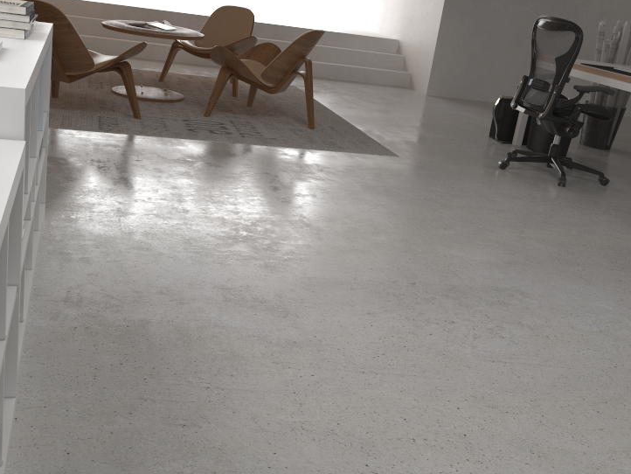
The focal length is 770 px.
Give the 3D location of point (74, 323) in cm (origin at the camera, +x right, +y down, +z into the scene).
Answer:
(-75, 27, 239)

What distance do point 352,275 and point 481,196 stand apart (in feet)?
6.13

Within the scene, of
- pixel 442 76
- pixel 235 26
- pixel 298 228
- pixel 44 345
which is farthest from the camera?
pixel 442 76

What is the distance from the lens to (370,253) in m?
3.45

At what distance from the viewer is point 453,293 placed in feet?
10.3

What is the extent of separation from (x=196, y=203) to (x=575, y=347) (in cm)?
187

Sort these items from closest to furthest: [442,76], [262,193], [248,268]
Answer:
1. [248,268]
2. [262,193]
3. [442,76]

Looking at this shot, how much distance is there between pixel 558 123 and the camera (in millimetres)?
5508

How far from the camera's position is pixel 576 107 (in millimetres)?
5318

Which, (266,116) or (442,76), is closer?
(266,116)

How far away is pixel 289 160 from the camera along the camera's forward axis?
4914 mm

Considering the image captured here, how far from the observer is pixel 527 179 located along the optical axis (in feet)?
17.8

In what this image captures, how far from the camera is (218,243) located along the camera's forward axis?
129 inches

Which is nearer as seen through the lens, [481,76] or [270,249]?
[270,249]

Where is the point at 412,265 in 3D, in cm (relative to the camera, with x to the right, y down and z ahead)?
(42, 12, 338)

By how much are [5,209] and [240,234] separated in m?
2.14

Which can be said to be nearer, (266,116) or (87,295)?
(87,295)

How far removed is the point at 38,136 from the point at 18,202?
3.66 feet

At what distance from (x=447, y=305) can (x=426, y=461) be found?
108 centimetres

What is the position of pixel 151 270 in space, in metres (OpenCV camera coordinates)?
(-0.61, 0.13, 2.88)

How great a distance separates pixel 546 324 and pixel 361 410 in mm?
1115

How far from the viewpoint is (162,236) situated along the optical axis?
3.24m

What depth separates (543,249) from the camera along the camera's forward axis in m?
3.90
